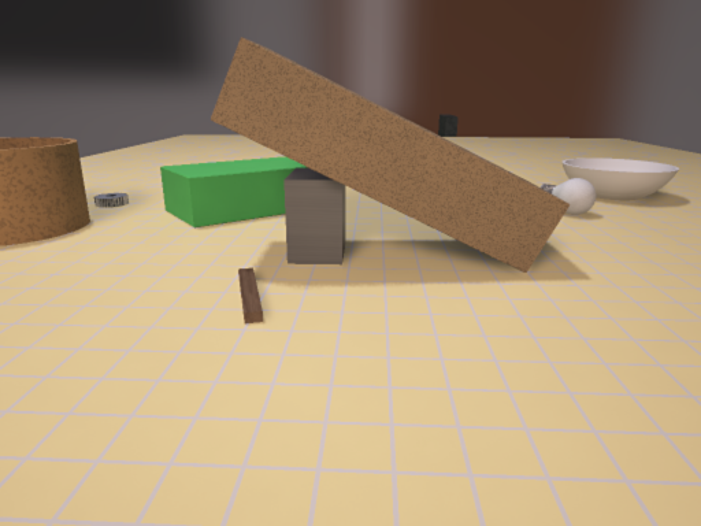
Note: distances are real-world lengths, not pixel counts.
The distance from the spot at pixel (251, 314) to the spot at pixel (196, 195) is 18.6 centimetres.
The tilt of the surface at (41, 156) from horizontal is 90°.
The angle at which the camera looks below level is 19°.
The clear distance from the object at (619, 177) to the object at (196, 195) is 24.7 centimetres.
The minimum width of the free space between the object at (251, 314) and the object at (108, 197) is 23.7 centimetres.
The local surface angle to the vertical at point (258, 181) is 0°.
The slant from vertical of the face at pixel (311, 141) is 0°.
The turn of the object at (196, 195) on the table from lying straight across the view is 36°.
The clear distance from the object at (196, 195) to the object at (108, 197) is 5.1 centimetres.
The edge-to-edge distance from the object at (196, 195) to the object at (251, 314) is 12.3 centimetres.
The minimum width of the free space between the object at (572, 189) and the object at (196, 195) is 19.1 centimetres.
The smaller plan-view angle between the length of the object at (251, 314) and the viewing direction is 14°.
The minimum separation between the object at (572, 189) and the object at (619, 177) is 4.9 centimetres.
